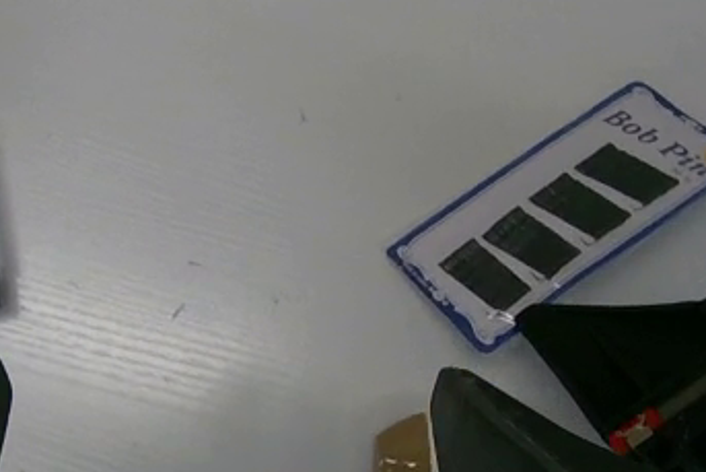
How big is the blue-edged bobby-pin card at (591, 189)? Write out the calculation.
Actual size ≈ 17.3 cm
Opposite edges: (433, 302), (690, 119)
Size in pixels = sqrt((690 - 433)^2 + (302 - 119)^2) = 315 px
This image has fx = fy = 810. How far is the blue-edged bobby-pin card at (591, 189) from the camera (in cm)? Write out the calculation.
Depth = focal length * actual size / size in pixels = 810 * 17.3 / 315 = 44.5 cm
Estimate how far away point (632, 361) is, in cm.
32.2
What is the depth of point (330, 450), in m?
0.402
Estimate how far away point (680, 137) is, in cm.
42.7
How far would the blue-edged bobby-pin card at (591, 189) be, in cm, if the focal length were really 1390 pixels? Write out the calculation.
Depth = focal length * actual size / size in pixels = 1390 * 17.3 / 315 = 76.3 cm
